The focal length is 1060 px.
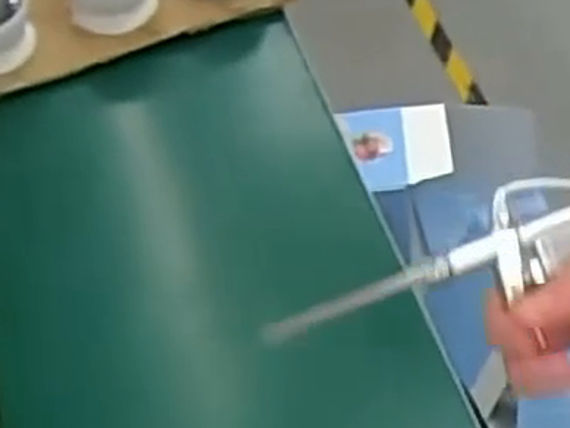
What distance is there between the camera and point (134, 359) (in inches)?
40.30

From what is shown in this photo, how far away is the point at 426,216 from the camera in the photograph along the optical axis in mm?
941

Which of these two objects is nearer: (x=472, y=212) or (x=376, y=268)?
(x=472, y=212)

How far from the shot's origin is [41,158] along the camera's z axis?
0.949m

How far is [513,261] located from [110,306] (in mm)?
645

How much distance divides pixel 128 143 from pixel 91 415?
260mm

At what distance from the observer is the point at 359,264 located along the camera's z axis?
1.065 meters

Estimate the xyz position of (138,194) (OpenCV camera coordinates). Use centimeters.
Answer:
(-13.6, -1.8, 99.2)

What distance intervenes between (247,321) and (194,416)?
106mm

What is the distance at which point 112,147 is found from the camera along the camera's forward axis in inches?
38.05

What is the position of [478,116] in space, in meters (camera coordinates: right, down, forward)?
(0.171, -0.086, 0.939)

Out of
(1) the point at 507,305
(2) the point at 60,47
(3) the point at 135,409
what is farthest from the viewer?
(3) the point at 135,409

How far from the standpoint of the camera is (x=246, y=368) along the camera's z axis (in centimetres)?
105.9

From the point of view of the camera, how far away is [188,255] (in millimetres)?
1030

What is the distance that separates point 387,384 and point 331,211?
18.2 cm

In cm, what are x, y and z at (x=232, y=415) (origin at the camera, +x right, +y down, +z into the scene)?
(-5.1, 19.9, 104.4)

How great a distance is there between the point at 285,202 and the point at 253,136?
0.253ft

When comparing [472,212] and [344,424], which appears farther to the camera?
[344,424]

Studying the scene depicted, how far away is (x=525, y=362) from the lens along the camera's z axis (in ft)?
1.373

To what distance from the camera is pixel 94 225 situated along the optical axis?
3.233 feet

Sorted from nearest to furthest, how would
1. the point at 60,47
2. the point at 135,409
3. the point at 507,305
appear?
the point at 507,305 < the point at 60,47 < the point at 135,409

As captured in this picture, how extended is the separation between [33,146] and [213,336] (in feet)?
0.842

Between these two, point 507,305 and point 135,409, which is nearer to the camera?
point 507,305
